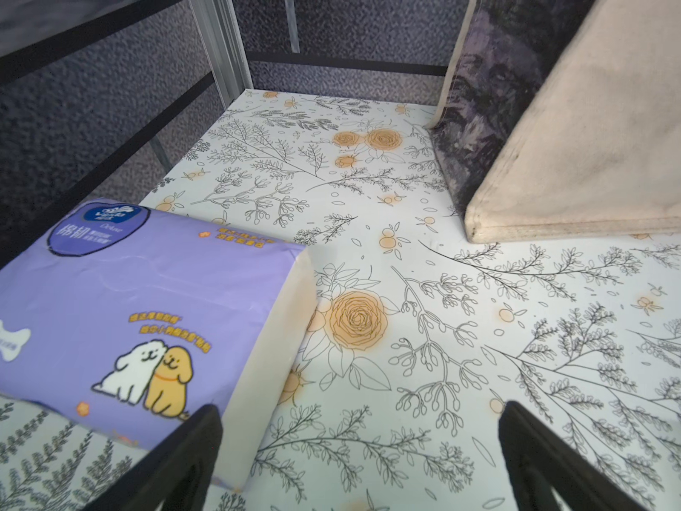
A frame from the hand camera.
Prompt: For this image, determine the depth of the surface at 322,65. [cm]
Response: 38.8 cm

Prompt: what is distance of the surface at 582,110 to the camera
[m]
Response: 0.150 m

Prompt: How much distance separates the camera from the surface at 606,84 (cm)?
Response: 14.0 cm

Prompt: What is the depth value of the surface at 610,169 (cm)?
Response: 16.9 cm

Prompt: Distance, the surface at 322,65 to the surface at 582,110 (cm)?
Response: 32.9 cm

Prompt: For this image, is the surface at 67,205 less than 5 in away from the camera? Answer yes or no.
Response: No

